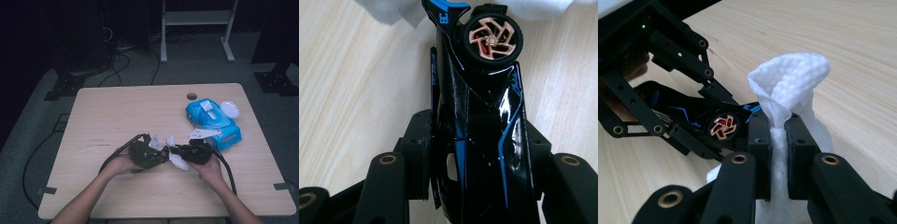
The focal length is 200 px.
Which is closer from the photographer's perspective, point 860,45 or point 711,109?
point 711,109

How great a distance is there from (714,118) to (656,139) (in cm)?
12.7

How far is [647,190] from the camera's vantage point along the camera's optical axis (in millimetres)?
183

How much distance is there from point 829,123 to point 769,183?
123 millimetres

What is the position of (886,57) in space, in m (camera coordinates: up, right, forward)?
(0.060, 0.153, 0.219)

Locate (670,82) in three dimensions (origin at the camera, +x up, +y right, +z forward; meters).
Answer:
(0.042, -0.111, 0.295)

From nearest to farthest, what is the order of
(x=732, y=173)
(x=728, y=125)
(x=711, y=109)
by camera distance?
(x=732, y=173), (x=728, y=125), (x=711, y=109)

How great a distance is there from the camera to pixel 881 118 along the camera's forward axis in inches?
6.75

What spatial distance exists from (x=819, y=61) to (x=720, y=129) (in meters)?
0.063

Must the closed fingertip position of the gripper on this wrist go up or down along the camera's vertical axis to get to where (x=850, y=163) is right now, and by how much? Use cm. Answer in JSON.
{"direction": "down", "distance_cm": 3.3}

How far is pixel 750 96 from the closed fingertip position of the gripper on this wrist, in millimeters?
122

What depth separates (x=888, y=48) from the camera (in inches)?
8.95

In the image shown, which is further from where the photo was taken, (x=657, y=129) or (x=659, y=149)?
(x=659, y=149)

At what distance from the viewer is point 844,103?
19.2 centimetres

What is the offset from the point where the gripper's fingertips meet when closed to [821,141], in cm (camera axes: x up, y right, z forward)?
(-1.3, 3.6, 1.8)

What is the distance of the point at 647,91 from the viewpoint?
6.27 inches

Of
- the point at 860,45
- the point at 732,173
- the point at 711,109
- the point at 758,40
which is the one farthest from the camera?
the point at 758,40

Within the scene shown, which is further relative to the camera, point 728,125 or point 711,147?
point 711,147

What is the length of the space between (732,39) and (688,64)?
0.206 m

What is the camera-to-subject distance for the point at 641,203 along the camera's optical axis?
6.91 inches

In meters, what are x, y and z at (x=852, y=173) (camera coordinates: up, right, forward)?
(-0.018, 0.032, 0.060)

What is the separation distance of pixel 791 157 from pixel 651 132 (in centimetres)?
9.8

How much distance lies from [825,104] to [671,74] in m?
0.228

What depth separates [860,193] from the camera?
0.169ft

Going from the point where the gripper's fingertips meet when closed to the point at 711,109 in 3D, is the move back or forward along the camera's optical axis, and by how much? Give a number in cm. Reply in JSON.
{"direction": "forward", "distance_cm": 2.7}

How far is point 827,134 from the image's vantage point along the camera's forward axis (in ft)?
0.463

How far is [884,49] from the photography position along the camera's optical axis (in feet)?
0.750
